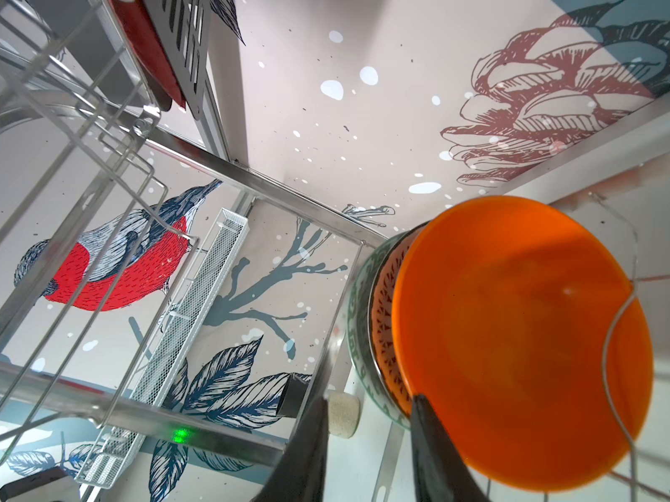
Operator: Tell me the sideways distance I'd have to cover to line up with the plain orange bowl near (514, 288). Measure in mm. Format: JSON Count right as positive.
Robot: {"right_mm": 78}
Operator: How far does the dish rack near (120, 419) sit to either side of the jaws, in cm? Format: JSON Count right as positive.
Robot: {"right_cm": -14}
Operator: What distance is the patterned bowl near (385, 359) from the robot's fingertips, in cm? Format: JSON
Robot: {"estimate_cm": 5}
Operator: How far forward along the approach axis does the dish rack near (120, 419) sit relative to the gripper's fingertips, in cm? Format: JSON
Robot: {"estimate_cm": 4}
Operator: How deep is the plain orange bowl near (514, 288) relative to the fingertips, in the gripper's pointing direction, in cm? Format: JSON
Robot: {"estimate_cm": 6}
